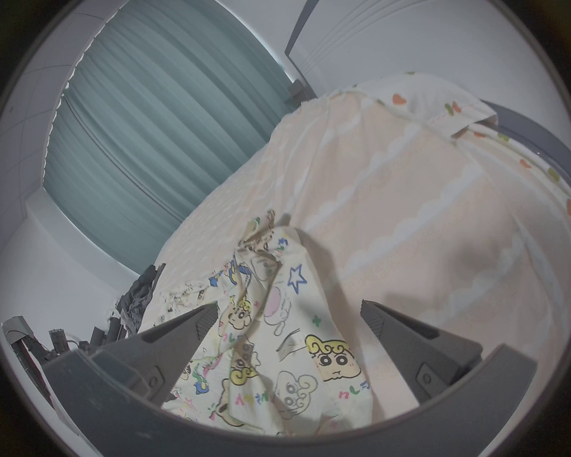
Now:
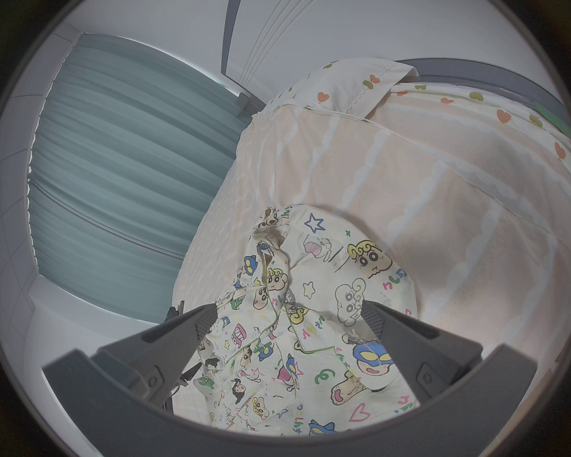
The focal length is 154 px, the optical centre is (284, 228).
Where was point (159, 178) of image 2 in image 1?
[186, 135]
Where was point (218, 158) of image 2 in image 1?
[251, 136]
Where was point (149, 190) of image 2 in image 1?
[173, 143]
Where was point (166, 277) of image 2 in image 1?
[160, 233]
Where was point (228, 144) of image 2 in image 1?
[266, 125]
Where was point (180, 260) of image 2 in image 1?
[179, 222]
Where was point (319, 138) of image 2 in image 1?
[386, 142]
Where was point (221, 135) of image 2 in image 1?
[263, 114]
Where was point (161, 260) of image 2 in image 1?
[161, 215]
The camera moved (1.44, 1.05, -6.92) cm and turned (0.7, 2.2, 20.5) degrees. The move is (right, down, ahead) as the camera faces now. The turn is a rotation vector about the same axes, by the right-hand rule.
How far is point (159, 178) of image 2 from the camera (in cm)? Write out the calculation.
Match in image 1: (186, 135)
Lens distortion: too large to triangulate
Depth by eye ≈ 111.6 cm
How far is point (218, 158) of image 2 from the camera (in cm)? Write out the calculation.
Match in image 1: (251, 136)
Lens distortion: too large to triangulate
Depth by eye ≈ 129.2 cm
